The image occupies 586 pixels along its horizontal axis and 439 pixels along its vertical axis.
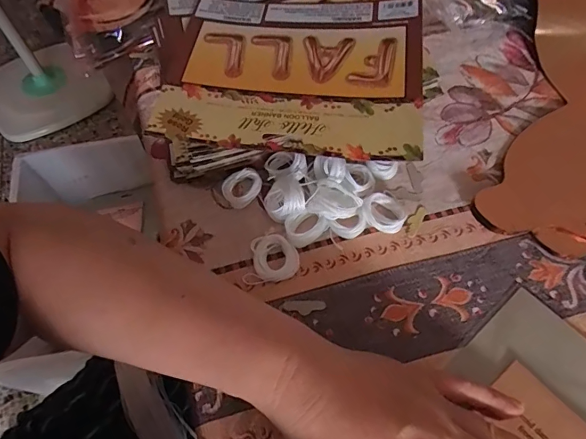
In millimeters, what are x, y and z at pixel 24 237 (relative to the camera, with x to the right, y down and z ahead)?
(-163, 11, 252)

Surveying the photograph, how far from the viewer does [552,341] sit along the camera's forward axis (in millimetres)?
265

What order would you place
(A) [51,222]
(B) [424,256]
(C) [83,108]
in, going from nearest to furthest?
(A) [51,222]
(B) [424,256]
(C) [83,108]

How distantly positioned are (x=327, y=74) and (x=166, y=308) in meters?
0.211

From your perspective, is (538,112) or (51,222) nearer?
(51,222)

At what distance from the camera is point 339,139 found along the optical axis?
0.294 metres

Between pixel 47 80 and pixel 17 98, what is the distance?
0.105 meters

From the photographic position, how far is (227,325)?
0.223 meters

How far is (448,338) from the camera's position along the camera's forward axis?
0.884 feet

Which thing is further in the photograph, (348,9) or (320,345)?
(348,9)

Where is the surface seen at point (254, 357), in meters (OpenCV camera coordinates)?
(-0.020, 0.072, 0.215)

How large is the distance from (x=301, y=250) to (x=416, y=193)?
10.1 cm

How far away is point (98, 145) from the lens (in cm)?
90.0

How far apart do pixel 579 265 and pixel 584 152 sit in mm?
101

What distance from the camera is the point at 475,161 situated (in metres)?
0.333

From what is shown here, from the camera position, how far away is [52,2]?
523 mm

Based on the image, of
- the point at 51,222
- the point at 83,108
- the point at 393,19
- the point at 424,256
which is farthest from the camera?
the point at 83,108

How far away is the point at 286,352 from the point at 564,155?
27.2 centimetres

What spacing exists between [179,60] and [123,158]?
675 mm

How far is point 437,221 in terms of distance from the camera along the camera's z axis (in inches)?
12.16

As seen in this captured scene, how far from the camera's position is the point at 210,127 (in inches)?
11.90

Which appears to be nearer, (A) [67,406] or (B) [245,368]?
(B) [245,368]

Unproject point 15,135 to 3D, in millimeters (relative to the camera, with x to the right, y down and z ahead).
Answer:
(-807, -246, 1209)
